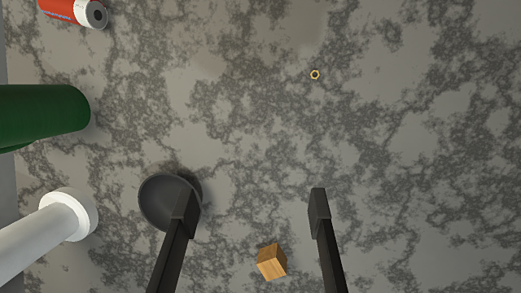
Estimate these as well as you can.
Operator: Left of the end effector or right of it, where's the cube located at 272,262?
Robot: Right.
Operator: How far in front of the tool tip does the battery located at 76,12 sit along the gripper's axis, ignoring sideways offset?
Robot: 20.6 cm.
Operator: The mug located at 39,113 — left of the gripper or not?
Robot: Yes.
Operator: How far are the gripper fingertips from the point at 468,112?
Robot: 27.7 cm.
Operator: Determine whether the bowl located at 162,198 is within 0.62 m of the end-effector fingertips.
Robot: Yes.
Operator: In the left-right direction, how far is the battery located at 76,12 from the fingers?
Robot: 20.7 cm to the left.
